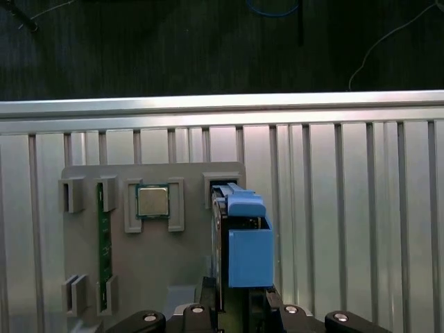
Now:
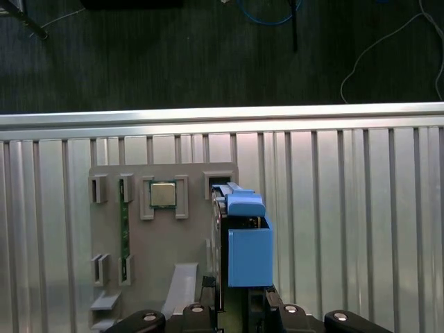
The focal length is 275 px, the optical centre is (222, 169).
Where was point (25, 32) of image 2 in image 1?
[13, 24]
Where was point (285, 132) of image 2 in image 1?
[303, 124]
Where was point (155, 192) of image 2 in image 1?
[143, 199]
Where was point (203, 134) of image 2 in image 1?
[203, 128]
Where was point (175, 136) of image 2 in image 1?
[169, 129]
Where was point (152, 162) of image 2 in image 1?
[140, 162]
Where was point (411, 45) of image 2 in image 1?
[425, 38]
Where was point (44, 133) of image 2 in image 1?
[6, 126]
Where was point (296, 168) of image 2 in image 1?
[316, 169]
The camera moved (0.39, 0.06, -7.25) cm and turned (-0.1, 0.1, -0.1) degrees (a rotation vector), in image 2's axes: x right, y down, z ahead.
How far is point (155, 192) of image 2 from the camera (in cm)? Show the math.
Match in image 1: (143, 199)
Lens distortion: small
With the camera's turn undone = (143, 199) rotated by (0.1, -0.1, 0.1) degrees = (142, 198)
Disparity in x = 142 - 155 = -13 px
Pixels from centre = 142 - 222 = -80 px
Depth = (focal length * move right - pixels from centre * move ahead) / disparity = (275 * 0.39 - (-80) * (-7.25)) / (-13) = (107.25 - 580) / (-13) = -472.75 / (-13) = 36.4 cm
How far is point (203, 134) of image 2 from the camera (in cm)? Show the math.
Match in image 1: (203, 128)
Lens distortion: small
With the camera's turn undone = (203, 128) rotated by (0.1, -0.1, 0.1) degrees = (203, 127)
Disparity in y = 127 - 134 = -7 px, too small to triangulate
Depth: about 39.2 cm
